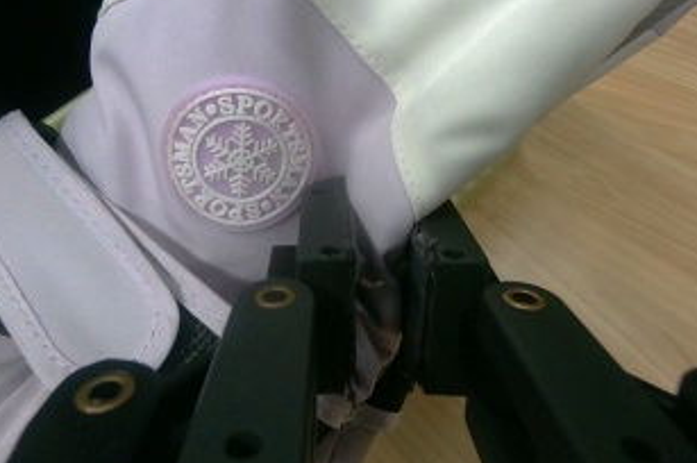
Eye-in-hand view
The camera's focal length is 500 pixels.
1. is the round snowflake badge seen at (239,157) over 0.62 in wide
yep
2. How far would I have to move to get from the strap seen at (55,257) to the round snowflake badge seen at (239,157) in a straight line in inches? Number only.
1.5
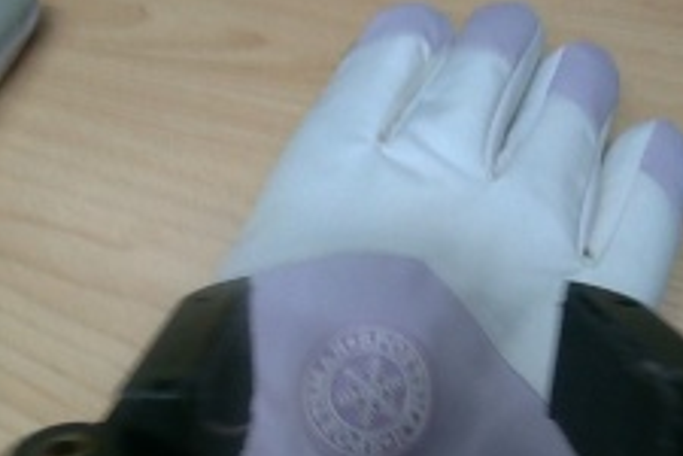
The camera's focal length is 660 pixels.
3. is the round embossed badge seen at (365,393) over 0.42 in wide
yep
